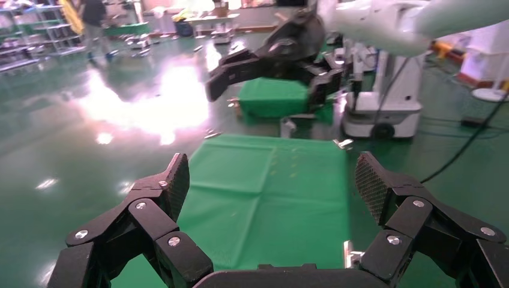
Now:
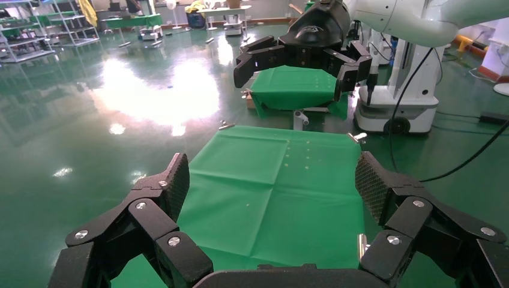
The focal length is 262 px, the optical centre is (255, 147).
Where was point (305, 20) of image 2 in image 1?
[280, 33]
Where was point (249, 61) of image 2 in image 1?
[223, 75]
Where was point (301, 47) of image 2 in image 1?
[274, 60]
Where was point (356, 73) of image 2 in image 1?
[325, 86]
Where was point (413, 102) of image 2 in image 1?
[397, 107]
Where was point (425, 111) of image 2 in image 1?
[409, 116]
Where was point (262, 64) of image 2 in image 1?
[238, 77]
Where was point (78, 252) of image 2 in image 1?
on the gripper
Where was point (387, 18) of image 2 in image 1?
[362, 30]
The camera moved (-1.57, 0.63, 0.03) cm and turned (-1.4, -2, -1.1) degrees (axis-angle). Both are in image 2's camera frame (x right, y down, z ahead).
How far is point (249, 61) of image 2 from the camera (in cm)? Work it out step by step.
Same point in image 1: (223, 75)
Lens distortion: small
With the camera's turn undone = (223, 75) rotated by (1.4, 2, 1.1) degrees = (234, 68)
Shift in x = 234 − 249 = -15 px
Pixels from centre = 234 − 255 = -21 px
Depth = (focal length × move right − pixels from centre × move ahead) ÷ shift = (262 × (-1.57) − (-21) × 0.03) ÷ (-15) = (-411.34 − (-0.63)) ÷ (-15) = -410.71 ÷ (-15) = 27.4 cm
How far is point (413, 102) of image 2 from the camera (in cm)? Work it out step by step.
Same point in image 1: (397, 107)
Lens distortion: small
With the camera's turn undone = (397, 107) rotated by (1.4, 2, 1.1) degrees = (410, 102)
Shift in x = 410 − 413 = -3 px, too small to triangulate
Depth by eye ≈ 153.3 cm
